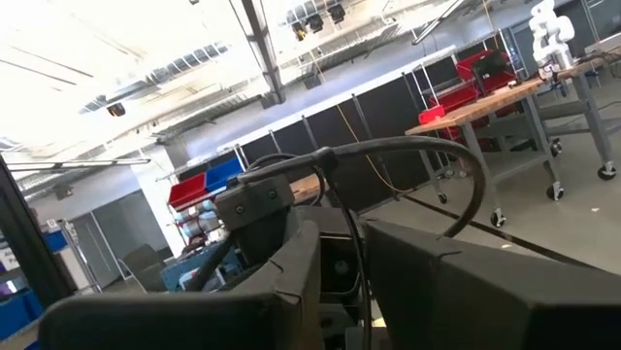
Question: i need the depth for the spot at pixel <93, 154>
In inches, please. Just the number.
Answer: 177

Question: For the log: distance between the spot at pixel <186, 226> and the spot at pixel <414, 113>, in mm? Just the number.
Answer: 3390

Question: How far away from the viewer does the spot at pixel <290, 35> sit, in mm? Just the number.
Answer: 4293

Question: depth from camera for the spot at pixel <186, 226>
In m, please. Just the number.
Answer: 2.45

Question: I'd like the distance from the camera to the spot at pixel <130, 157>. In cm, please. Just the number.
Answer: 486

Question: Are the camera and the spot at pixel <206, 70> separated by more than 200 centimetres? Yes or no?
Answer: yes

